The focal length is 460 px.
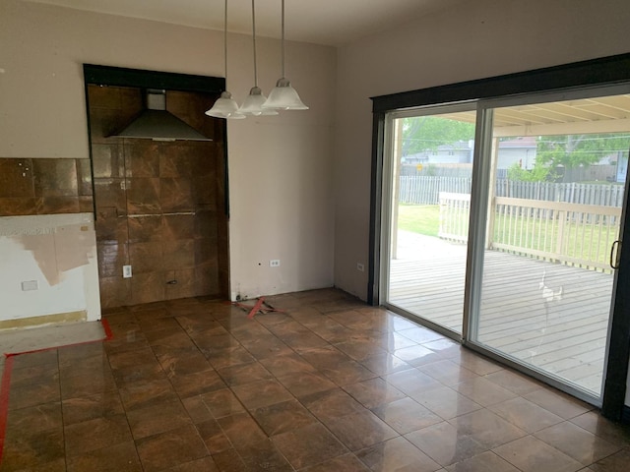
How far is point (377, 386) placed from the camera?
3234mm

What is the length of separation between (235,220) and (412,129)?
209cm

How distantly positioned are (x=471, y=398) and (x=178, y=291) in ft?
11.2

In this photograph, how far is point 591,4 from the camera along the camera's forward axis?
2.81m

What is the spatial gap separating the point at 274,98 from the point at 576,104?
203cm

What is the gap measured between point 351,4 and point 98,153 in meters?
2.84

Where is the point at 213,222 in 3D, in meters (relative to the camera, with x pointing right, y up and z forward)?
(-1.18, 0.15, 5.33)

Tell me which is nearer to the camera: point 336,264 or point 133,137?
point 133,137

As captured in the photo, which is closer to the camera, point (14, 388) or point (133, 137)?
point (14, 388)

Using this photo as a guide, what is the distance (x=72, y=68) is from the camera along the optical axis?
13.4 feet

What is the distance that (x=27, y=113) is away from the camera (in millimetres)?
3973

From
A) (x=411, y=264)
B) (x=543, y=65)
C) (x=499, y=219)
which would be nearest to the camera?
(x=543, y=65)

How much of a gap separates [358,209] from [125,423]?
10.5 feet

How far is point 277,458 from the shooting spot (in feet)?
8.04

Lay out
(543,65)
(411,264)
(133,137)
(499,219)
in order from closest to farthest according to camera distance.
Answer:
(543,65) → (499,219) → (133,137) → (411,264)

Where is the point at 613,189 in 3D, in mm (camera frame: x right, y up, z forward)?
(1881, 294, 2889)

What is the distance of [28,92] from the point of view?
13.0 feet

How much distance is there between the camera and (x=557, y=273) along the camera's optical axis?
334 cm

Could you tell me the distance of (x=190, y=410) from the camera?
2902 millimetres

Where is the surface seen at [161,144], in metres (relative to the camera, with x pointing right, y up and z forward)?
(-1.65, 0.99, 4.94)

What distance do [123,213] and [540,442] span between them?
424 cm

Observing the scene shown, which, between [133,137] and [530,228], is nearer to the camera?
[530,228]

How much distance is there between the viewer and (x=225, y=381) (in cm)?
329
